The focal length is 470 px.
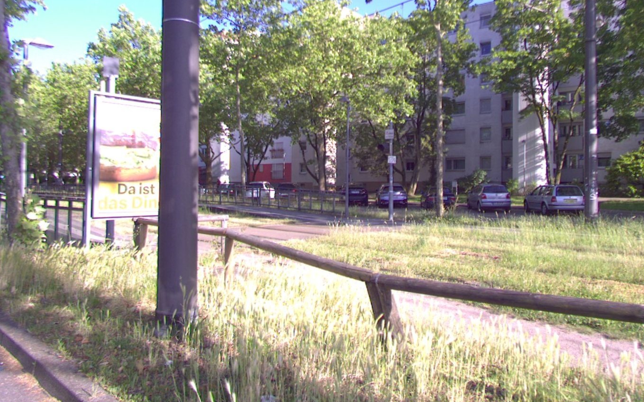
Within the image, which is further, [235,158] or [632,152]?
[235,158]

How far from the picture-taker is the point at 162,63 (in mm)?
4078

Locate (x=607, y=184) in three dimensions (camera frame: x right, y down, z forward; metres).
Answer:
(24.04, -1.27, 38.21)

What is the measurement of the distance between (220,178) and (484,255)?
58.5 m

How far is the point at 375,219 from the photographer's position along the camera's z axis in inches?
693

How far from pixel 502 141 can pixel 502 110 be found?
290cm

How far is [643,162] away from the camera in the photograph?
32445 millimetres

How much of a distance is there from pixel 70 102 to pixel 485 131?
3875 cm

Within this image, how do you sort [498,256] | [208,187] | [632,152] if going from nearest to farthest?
[498,256] → [208,187] → [632,152]

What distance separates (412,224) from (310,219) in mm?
4063

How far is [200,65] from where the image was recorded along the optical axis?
13.9 feet

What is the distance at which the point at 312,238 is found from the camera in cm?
1205

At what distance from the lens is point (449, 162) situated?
158 ft

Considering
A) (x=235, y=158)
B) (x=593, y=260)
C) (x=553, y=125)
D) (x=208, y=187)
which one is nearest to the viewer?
(x=593, y=260)

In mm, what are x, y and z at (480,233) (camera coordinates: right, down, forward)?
(4139, 828, 12104)

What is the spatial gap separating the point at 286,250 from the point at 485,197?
1649 cm

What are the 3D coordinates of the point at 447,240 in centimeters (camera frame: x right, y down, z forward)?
(304, 92, 1132)

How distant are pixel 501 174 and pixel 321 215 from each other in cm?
3004

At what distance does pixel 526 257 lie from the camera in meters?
7.88

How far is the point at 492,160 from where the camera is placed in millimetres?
44474

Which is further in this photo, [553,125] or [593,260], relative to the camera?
[553,125]

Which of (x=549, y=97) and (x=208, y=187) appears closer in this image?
(x=208, y=187)

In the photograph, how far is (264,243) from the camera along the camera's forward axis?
1103cm
